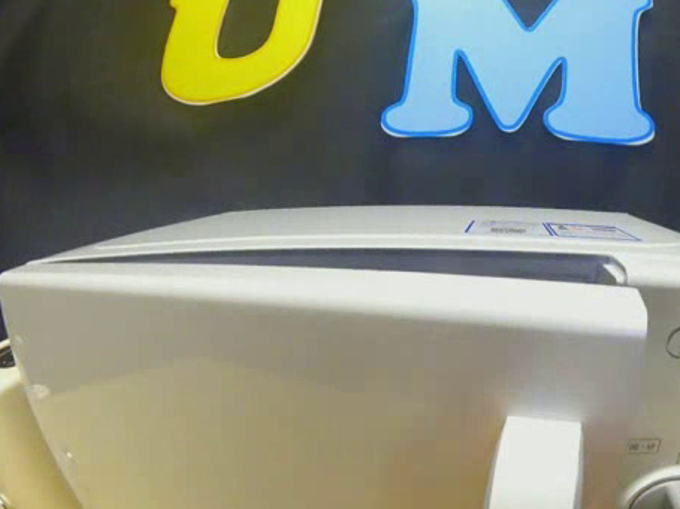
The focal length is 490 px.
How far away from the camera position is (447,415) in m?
0.11

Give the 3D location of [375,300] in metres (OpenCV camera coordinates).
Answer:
(0.009, 0.013, 0.118)

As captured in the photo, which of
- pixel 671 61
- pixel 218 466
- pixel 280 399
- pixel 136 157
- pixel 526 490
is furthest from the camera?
pixel 136 157

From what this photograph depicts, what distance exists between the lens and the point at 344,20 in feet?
2.06

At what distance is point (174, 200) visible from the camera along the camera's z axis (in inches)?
28.40

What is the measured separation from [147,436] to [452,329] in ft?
0.46

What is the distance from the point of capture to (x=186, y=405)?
15.8cm

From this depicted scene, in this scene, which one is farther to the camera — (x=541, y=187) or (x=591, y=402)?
(x=541, y=187)

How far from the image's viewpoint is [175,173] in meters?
0.72

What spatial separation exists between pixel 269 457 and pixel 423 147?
1.742ft

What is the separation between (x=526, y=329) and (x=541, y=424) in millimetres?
28

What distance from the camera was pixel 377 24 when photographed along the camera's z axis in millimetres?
614

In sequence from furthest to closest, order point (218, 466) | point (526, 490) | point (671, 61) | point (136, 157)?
point (136, 157) > point (671, 61) > point (218, 466) > point (526, 490)

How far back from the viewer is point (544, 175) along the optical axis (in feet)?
1.83

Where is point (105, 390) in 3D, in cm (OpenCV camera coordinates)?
(-10.5, 5.6, 18.6)

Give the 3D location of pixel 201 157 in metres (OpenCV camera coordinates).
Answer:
(-0.216, -0.169, 0.705)

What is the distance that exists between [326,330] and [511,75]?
1.834 ft

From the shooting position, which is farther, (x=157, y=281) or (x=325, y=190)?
(x=325, y=190)

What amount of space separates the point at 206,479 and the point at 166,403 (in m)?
0.04

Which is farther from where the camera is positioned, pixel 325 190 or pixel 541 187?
pixel 325 190

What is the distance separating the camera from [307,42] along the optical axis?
647 millimetres

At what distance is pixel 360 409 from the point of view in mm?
124

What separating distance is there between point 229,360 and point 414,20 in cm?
61.1
